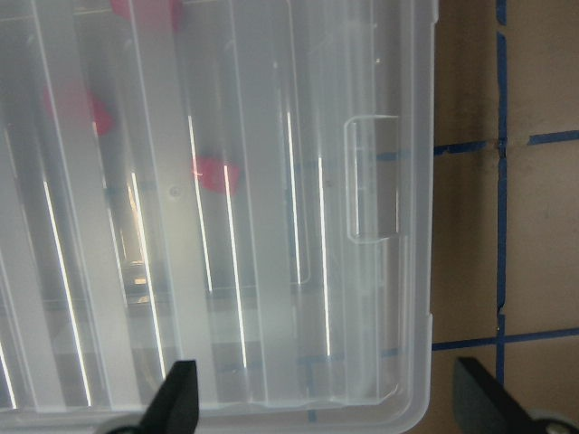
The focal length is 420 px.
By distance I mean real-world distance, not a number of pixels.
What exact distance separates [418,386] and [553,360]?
0.30 meters

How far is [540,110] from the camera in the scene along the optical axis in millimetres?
441

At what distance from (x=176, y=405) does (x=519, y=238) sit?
1.507 ft

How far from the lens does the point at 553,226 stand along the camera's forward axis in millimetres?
472

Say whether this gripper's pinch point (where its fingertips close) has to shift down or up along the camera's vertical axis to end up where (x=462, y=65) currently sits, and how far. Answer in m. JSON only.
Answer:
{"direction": "up", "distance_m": 0.214}

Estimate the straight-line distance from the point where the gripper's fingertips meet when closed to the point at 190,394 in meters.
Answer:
0.05

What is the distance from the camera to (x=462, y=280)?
1.599 feet

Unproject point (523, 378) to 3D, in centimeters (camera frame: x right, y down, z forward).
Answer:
(28.5, 20.5, 52.0)

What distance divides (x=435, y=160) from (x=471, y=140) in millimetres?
43

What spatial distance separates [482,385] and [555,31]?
435mm

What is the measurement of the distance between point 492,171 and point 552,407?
32.4 cm

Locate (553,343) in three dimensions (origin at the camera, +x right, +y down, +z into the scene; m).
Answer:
(0.315, 0.158, 0.508)

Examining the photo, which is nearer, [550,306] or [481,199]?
[481,199]

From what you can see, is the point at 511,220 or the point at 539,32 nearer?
the point at 539,32

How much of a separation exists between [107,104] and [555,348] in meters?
0.56

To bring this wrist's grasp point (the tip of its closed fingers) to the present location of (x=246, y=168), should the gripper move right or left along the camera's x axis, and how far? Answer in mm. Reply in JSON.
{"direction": "left", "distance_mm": 48}

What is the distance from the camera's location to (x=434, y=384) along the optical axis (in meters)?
0.52

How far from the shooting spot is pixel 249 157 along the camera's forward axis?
32.0 cm

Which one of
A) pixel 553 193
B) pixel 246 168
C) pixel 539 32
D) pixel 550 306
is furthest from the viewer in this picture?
pixel 550 306

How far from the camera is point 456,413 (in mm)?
143

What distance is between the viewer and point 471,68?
43.1 centimetres

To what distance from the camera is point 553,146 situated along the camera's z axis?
451 millimetres

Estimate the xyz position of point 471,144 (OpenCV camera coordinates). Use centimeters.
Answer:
(19.0, -7.5, 45.0)

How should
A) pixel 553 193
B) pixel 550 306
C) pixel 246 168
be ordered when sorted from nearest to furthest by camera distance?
pixel 246 168 < pixel 553 193 < pixel 550 306

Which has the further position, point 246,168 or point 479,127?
point 479,127

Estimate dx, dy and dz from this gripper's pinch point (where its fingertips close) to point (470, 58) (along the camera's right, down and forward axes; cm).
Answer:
(17.0, -22.0, 26.9)

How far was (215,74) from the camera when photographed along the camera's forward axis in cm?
30.8
